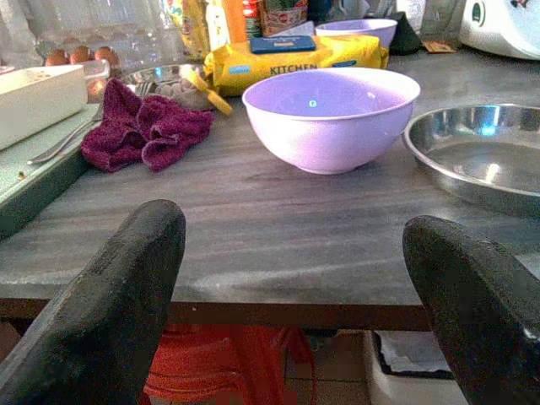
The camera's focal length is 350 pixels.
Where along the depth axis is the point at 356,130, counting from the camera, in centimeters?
About 23.3 cm.
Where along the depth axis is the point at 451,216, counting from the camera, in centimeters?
About 23.1 cm.
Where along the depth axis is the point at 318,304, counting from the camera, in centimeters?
About 20.2 cm.
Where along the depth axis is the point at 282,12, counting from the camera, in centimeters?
About 61.4 cm.
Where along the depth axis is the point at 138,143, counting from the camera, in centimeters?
About 36.1 cm.
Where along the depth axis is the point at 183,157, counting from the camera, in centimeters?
About 35.2 cm.
